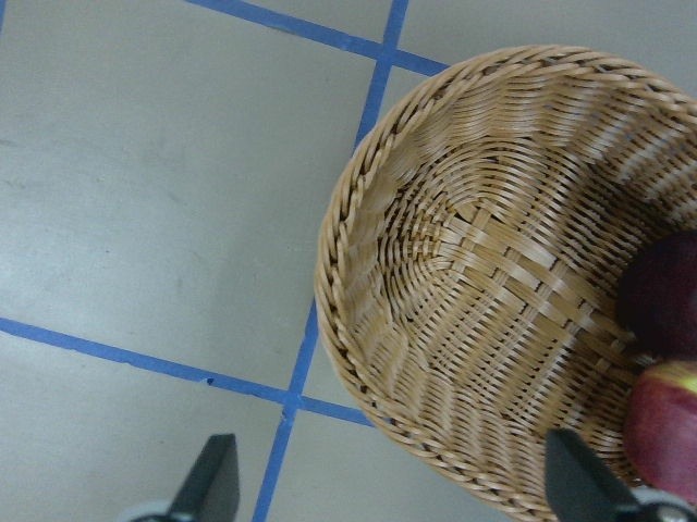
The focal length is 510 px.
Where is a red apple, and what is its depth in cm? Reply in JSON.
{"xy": [661, 419], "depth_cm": 29.6}
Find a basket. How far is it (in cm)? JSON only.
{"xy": [492, 211], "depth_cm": 32.1}
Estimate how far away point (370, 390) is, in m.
0.278
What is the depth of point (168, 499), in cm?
36.0
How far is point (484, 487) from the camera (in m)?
0.294
